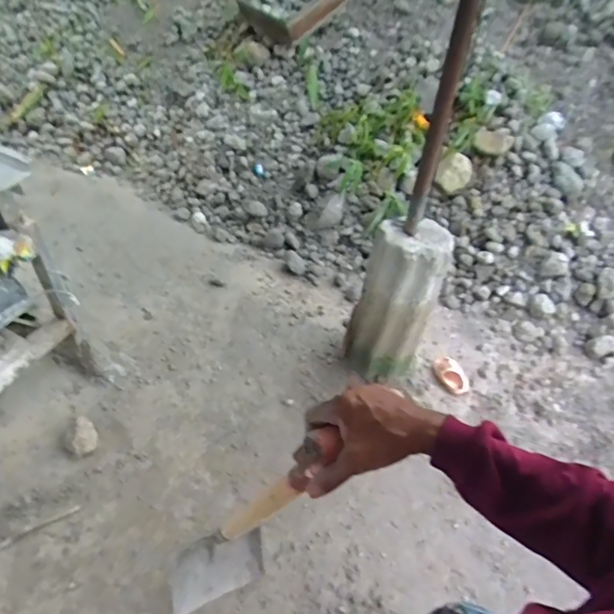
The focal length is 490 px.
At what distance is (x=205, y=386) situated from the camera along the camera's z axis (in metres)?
1.774

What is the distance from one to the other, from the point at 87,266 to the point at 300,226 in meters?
0.981

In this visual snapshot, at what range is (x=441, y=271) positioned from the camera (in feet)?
4.821

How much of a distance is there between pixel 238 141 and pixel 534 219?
1.495 m

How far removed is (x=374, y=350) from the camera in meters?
1.712

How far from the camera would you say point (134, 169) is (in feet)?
8.856

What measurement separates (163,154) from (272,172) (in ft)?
2.257

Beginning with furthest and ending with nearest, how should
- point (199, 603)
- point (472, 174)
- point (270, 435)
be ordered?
point (472, 174) > point (270, 435) > point (199, 603)

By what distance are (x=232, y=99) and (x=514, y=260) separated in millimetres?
1670

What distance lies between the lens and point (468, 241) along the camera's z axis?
2272 mm

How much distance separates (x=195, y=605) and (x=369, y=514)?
0.537 m

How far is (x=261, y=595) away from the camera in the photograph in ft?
4.195

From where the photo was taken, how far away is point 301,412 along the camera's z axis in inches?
67.23

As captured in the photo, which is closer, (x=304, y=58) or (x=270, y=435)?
(x=270, y=435)

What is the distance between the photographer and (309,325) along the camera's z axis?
79.61 inches

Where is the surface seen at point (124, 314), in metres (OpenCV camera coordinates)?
(-0.747, 0.031, 1.995)

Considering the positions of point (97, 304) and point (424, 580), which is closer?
point (424, 580)

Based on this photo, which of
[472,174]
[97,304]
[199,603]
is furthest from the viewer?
[472,174]

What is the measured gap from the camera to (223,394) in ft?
5.781

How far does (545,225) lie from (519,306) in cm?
41.0

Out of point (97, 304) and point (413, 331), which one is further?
point (97, 304)

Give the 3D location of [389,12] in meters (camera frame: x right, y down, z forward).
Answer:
(0.421, -1.502, 2.478)

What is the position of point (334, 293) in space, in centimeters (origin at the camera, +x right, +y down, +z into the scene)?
(12.4, -6.0, 215.4)
